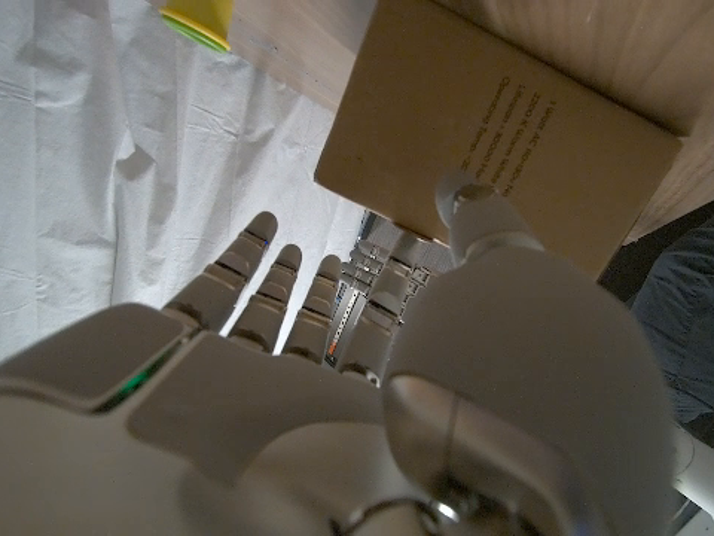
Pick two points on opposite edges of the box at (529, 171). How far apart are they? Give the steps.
True size ~ 14.9 cm
Opposite edges: (350, 79), (632, 224)
Size in the image = sqrt((632 - 350)**2 + (224 - 79)**2) = 317 px
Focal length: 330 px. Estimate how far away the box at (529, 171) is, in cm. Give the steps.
Depth = focal length * true size / size in the image = 330 * 14.9 / 317 = 15.5 cm
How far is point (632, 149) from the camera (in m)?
0.151
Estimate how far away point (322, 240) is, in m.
1.154
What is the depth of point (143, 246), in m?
0.688
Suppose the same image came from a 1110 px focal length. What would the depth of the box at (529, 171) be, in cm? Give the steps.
Depth = focal length * true size / size in the image = 1110 * 14.9 / 317 = 52.2 cm
